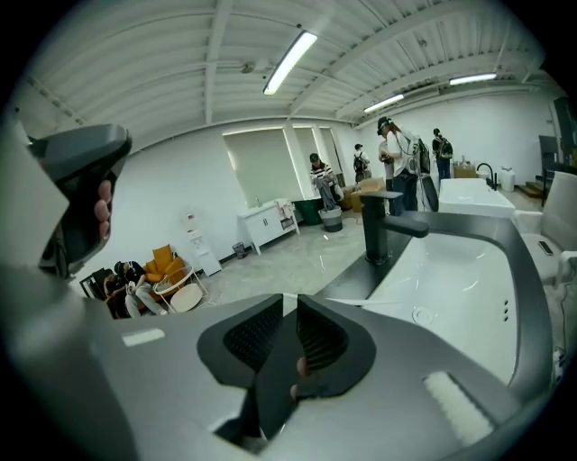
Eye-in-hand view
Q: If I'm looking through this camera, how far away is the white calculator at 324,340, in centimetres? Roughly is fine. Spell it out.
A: not visible
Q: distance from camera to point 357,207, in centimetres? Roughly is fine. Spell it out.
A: two hundred eighty-one centimetres
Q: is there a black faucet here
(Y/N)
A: Y
